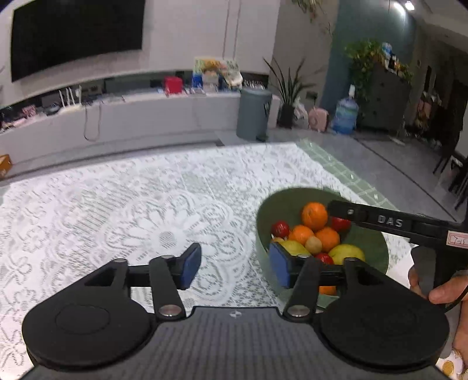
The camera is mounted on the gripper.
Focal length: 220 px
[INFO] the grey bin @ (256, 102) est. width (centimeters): 24
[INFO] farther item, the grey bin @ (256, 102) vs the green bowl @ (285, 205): grey bin
